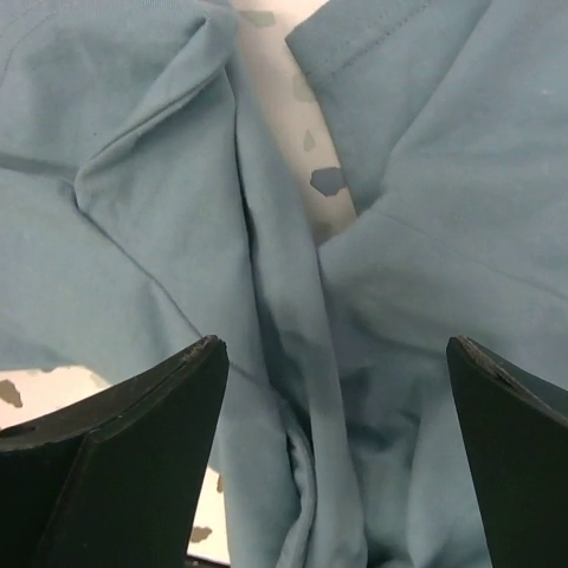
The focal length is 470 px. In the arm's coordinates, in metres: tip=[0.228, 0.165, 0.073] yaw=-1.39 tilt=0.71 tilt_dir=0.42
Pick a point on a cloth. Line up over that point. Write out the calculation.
Cloth: pixel (521, 141)
Where the gripper would land: (361, 307)
Error right in the image: about 0.062 m
Error up in the image: about 0.069 m
Image right, in the arm's axes = (cos(yaw), sin(yaw)) = (cos(-1.39), sin(-1.39)) = (0.180, -0.984)
Image up, in the arm's axes = (-sin(yaw), cos(yaw)) = (0.984, 0.180)
Move = error right * image right + error up * image up = 0.062 * (0.180, -0.984) + 0.069 * (0.984, 0.180) = (0.079, -0.049) m
Target = tip + move = (0.228, 0.165) + (0.079, -0.049) = (0.307, 0.116) m
Distance to move = sqrt(0.079^2 + (-0.049)^2) = 0.093 m
Lined up before the move (within 0.02 m)? 0.093 >= 0.02, so no
